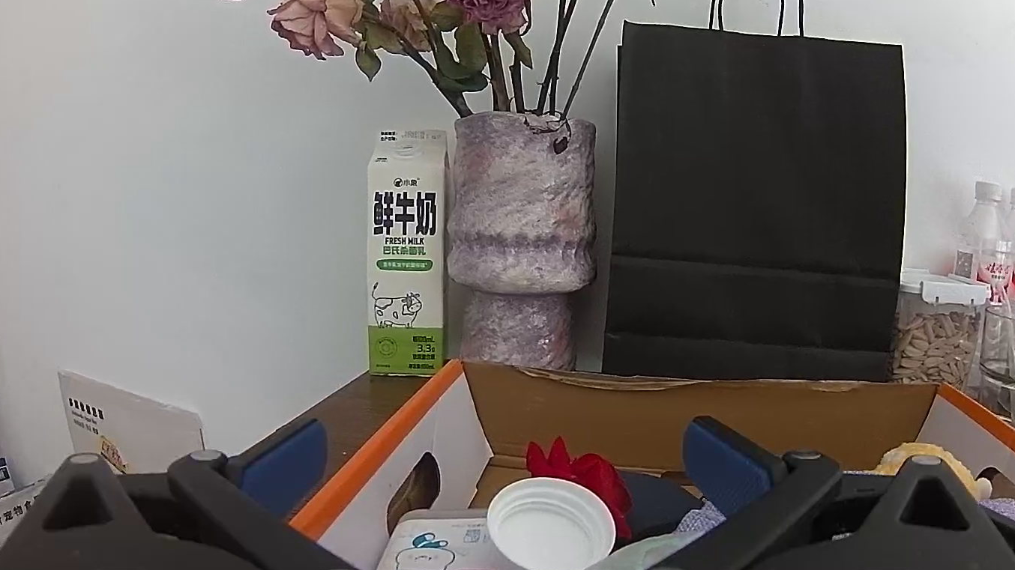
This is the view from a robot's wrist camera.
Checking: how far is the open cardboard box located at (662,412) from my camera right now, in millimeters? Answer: roughly 323 mm
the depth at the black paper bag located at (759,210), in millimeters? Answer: roughly 415 mm
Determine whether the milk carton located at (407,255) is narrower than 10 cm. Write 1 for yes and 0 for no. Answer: 1
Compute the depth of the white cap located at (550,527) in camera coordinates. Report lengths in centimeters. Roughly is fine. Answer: roughly 16 cm
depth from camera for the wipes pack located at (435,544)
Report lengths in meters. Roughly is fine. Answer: roughly 0.18 m
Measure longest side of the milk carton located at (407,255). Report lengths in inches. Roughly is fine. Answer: roughly 9 in
